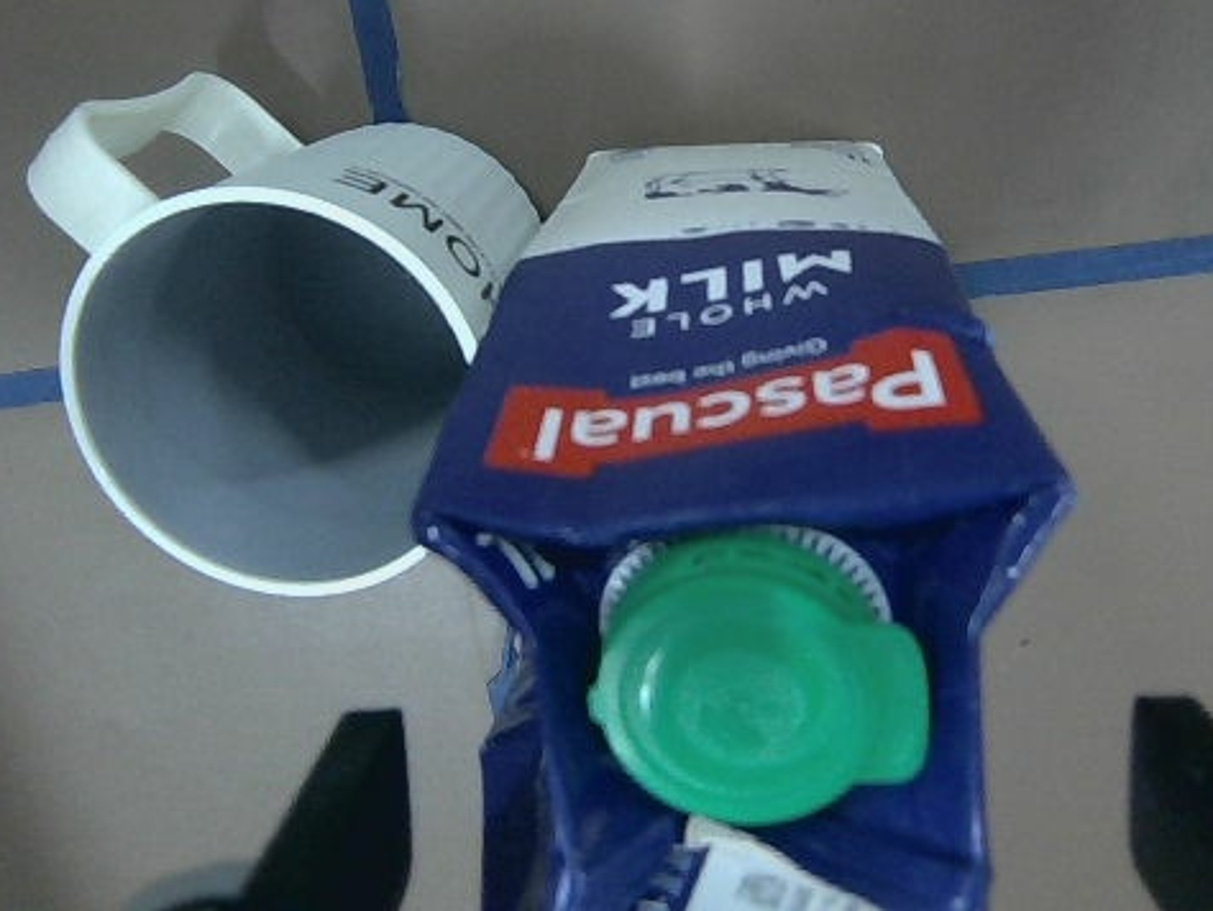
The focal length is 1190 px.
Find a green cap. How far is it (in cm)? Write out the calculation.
Pixel: (756, 689)
Edge pixels: (588, 707), (916, 649)
Span in pixels = √((916 - 588)² + (707 - 649)²) = 333 px
Physical span ≈ 3.5 cm
Distance from the camera = focal length × physical span / span in pixels = 1190 × 3.5 / 333 = 12.5 cm
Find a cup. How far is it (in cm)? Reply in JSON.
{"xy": [272, 331], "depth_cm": 30.3}
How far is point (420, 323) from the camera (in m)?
0.32
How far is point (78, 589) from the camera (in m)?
0.35
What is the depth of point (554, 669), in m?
0.13
